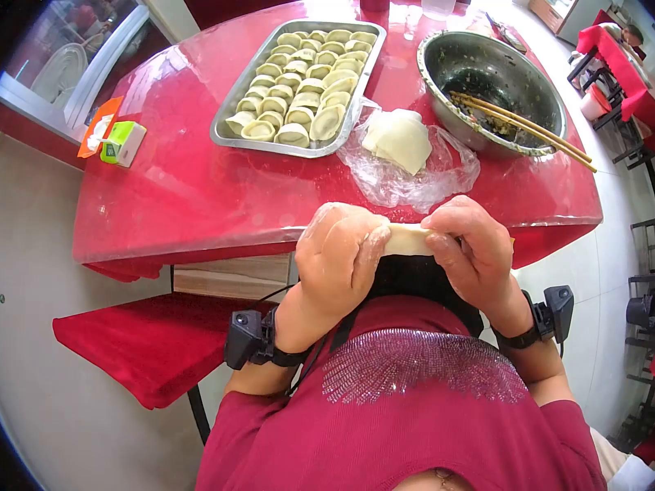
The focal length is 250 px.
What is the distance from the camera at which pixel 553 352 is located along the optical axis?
185mm

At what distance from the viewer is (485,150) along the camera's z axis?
0.959 feet

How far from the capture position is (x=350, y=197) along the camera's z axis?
0.31m

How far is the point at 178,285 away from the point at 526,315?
31.09 inches

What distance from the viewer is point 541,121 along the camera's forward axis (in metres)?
0.24

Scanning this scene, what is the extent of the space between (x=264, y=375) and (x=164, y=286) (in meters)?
0.98

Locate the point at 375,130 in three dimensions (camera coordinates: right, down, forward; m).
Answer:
(0.060, -0.150, 0.300)

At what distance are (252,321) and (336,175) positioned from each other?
0.674ft

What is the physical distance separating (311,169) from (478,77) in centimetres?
33.2

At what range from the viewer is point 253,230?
324 mm

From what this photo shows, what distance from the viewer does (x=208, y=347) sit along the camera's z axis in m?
0.28

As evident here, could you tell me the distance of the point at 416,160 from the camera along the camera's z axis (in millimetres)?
290

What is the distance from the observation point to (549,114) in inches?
8.75

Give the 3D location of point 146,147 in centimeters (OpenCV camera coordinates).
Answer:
(-38.1, -20.5, 39.4)

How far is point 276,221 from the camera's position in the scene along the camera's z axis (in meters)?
0.32

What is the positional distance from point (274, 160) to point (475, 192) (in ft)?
0.92

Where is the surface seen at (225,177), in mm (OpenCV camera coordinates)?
(-153, -101, 343)
